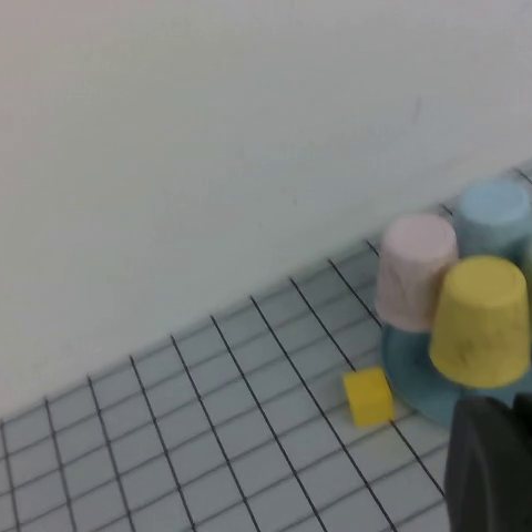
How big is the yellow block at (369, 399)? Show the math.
Real span ≈ 5.0 cm
Edge pixels: (362, 370), (376, 423)
Apparent span = √((376 - 362)² + (423 - 370)²) = 55 px
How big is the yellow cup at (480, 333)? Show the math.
Real span ≈ 10.7 cm
Edge pixels: (480, 256), (480, 387)
Apparent span = 387 - 256 = 131 px
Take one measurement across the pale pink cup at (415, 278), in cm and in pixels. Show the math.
Real span ≈ 10.9 cm
Edge pixels: (409, 331), (424, 214)
Apparent span = √((424 - 409)² + (331 - 214)²) = 118 px
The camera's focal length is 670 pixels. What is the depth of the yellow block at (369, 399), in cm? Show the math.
Distance from the camera = focal length × real span / apparent span = 670 × 5.0 / 55 = 60.9 cm
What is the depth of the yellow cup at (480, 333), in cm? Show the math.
Distance from the camera = focal length × real span / apparent span = 670 × 10.7 / 131 = 54.7 cm
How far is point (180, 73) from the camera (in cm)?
56.8
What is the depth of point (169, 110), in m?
0.587
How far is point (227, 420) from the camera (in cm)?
67.1
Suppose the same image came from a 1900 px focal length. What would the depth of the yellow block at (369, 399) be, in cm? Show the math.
Distance from the camera = focal length × real span / apparent span = 1900 × 5.0 / 55 = 172.7 cm
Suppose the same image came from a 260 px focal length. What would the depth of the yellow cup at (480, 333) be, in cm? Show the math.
Distance from the camera = focal length × real span / apparent span = 260 × 10.7 / 131 = 21.2 cm
